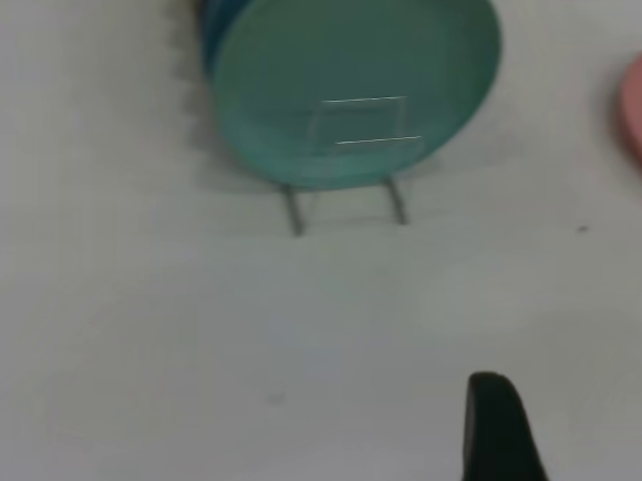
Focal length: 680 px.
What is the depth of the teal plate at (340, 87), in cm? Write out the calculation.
Physical size ≈ 19.5 cm
Edge pixels: (213, 91), (488, 91)
Apparent size = 488 - 213 = 275 px
Distance from the camera = focal length × physical size / apparent size = 680 × 19.5 / 275 = 48.2 cm
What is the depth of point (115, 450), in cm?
41.1
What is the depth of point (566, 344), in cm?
49.9
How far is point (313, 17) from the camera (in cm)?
42.4
